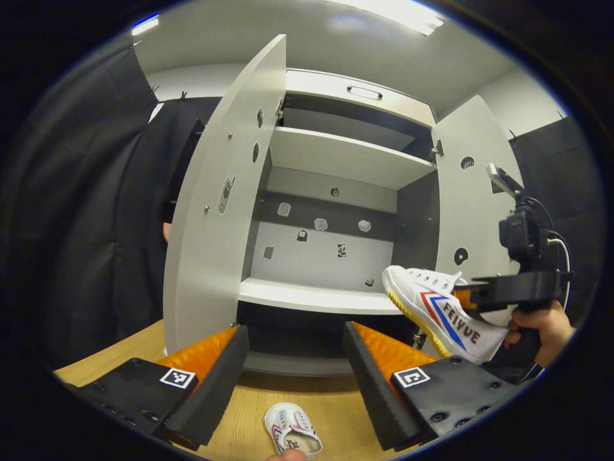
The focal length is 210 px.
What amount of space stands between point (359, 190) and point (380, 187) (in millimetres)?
89

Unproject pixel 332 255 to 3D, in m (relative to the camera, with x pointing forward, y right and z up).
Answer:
(0.718, 0.090, -0.102)

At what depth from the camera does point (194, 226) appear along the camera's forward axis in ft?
0.536

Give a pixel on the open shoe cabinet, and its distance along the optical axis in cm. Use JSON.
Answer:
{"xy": [329, 193], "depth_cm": 72.3}

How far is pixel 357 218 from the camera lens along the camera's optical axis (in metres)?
0.731

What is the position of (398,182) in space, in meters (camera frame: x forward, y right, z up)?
(0.674, 0.335, 0.199)

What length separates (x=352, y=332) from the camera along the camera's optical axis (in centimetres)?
12.7

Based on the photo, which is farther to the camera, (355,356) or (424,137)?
(424,137)

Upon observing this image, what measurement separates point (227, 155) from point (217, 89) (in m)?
1.126

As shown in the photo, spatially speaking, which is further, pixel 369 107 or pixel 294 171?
pixel 294 171

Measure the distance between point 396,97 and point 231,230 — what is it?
681 millimetres

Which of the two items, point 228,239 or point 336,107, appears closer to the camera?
point 228,239

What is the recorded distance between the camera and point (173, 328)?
13.1cm

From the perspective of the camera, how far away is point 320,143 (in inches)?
20.19

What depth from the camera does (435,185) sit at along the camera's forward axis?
49.8 cm

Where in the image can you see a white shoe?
(442, 311)

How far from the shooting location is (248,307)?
61.9cm

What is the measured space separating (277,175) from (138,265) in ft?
2.694

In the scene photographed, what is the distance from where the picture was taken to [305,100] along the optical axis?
0.510 metres
